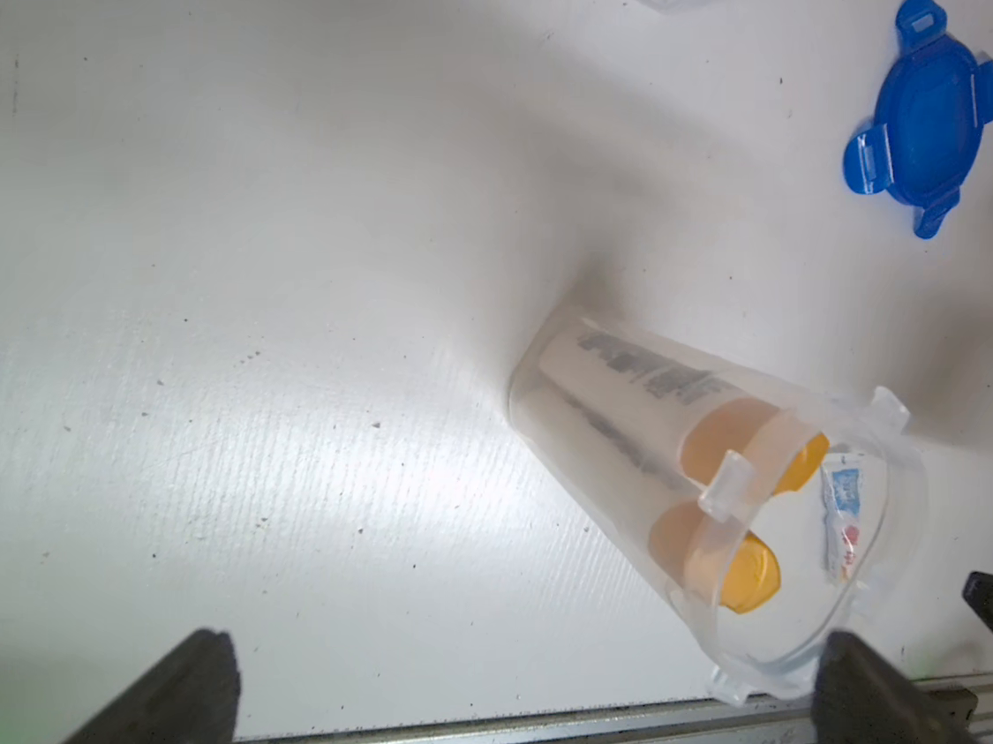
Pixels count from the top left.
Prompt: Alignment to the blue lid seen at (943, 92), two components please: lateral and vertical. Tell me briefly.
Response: The offset is 9.2 inches right and 1.9 inches up.

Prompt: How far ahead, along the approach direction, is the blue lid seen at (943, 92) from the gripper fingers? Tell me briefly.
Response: 11.3 inches from the fingertips.

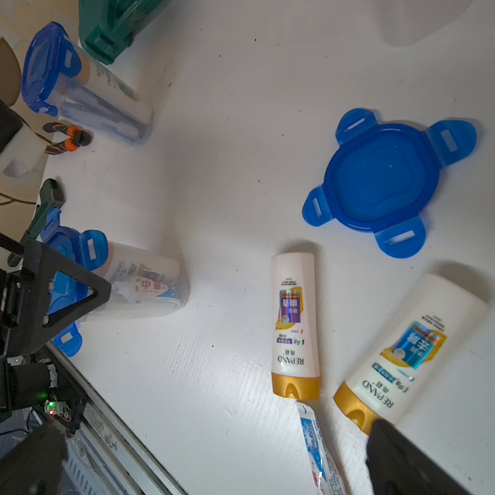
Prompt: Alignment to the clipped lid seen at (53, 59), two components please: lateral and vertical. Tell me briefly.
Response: The offset is 6.7 inches left and 5.0 inches up.

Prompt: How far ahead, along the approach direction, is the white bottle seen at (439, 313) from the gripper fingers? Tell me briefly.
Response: 4.2 inches from the fingertips.

